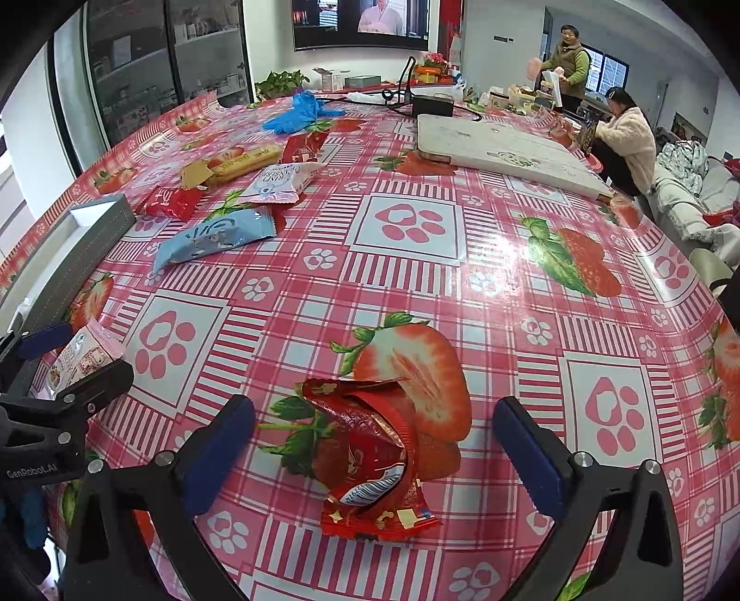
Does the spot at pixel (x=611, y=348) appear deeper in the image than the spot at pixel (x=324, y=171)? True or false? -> false
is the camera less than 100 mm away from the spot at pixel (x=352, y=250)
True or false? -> false
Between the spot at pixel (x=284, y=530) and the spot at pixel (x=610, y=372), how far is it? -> about 178 mm
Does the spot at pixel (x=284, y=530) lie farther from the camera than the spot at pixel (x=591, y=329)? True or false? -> false
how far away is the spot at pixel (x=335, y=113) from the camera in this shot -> about 379 mm
